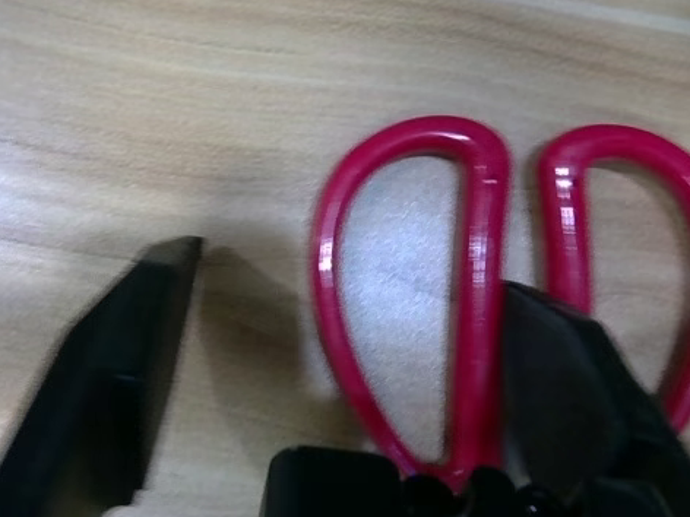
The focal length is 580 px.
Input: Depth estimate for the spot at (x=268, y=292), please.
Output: 12.2 cm
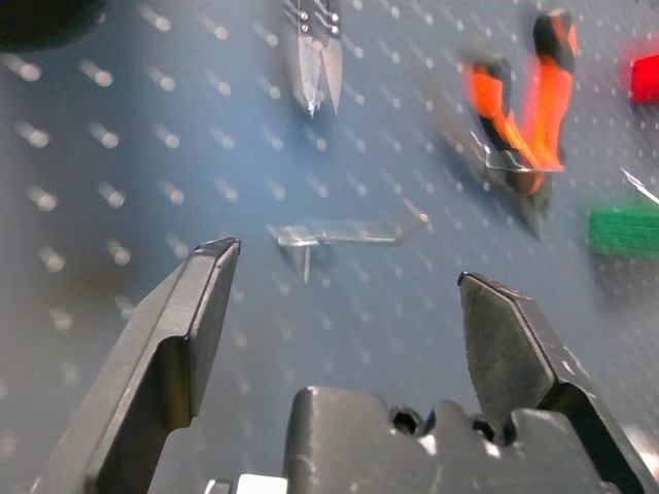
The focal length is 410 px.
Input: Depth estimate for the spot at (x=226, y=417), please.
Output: 20.0 cm
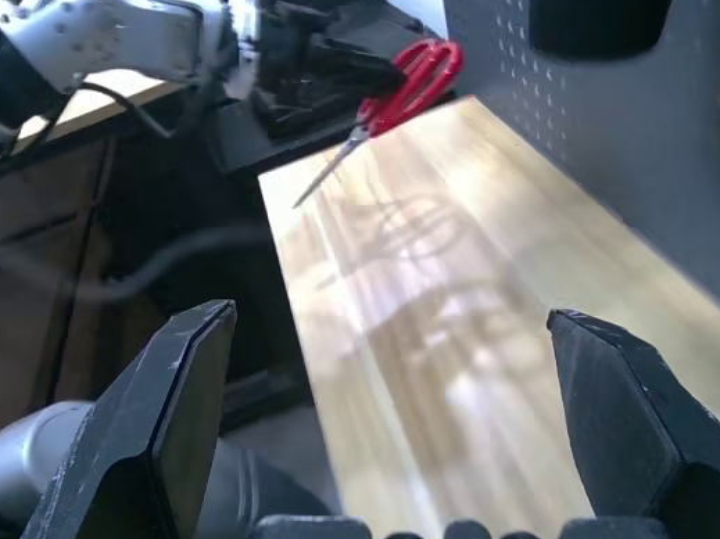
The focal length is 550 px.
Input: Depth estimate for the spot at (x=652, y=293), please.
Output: 40.8 cm
